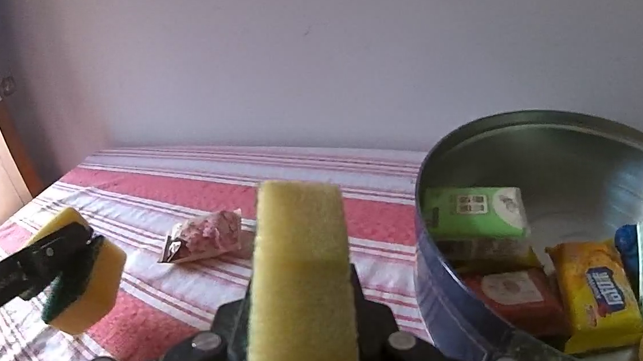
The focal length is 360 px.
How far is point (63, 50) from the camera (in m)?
0.478
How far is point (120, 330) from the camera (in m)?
0.201
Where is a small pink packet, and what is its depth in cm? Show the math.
Pixel: (206, 236)
Edges: (200, 217), (207, 259)
Span in the image = √((207 - 200)² + (259 - 217)²) = 43 px
Physical span ≈ 3.1 cm
Depth = focal length · physical span / span in the image = 360 · 3.1 / 43 = 26.0 cm
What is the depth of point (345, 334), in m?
0.072
